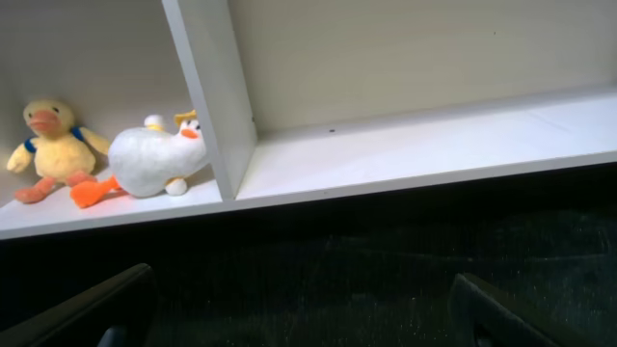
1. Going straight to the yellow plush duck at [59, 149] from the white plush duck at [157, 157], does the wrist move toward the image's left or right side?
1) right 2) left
2
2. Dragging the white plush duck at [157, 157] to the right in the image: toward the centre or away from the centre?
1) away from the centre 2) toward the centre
2
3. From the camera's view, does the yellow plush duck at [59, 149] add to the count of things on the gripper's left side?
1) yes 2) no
1
